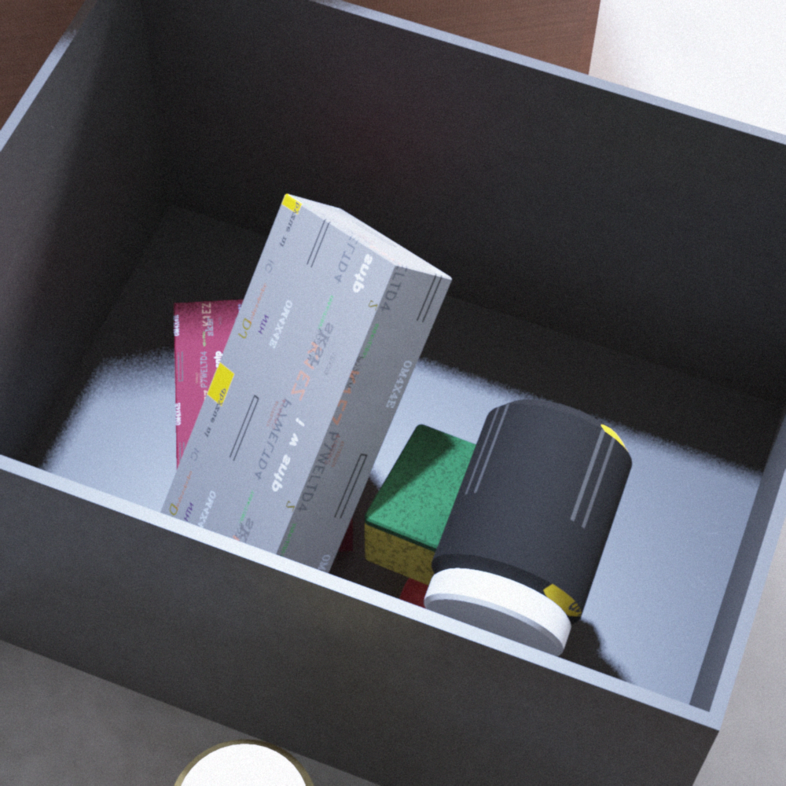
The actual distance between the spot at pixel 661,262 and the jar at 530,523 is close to 22.9 centimeters.
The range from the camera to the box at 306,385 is 84.0 centimeters.
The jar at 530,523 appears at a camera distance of 78.5 centimeters.
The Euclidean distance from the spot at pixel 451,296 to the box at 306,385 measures 23.8 centimeters.
